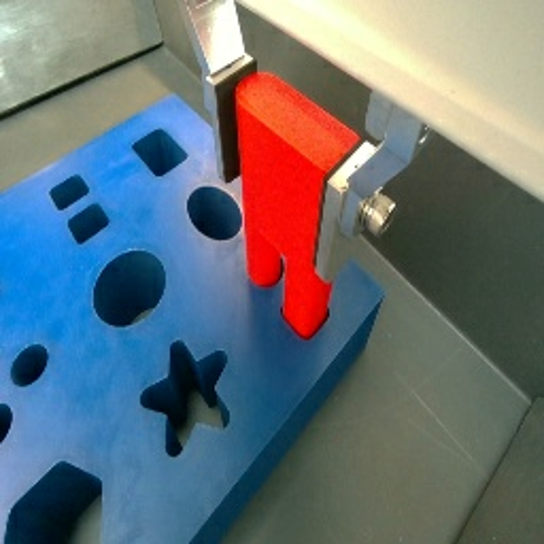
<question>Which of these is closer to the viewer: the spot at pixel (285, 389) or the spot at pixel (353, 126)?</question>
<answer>Going with the spot at pixel (285, 389).</answer>
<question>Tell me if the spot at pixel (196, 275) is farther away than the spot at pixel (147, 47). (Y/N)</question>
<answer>N</answer>
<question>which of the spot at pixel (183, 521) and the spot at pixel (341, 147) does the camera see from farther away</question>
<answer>The spot at pixel (183, 521) is further.</answer>
